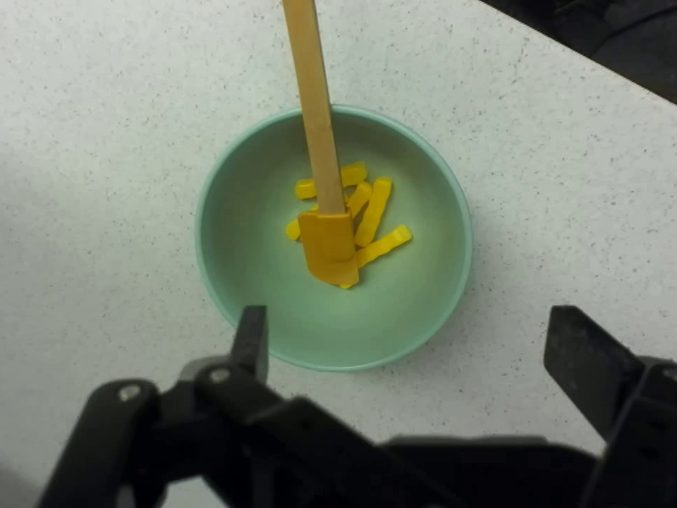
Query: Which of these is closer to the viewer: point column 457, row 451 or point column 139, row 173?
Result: point column 457, row 451
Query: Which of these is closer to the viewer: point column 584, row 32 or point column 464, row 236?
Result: point column 464, row 236
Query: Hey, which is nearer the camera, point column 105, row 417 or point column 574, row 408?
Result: point column 105, row 417
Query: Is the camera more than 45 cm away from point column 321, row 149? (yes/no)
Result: no
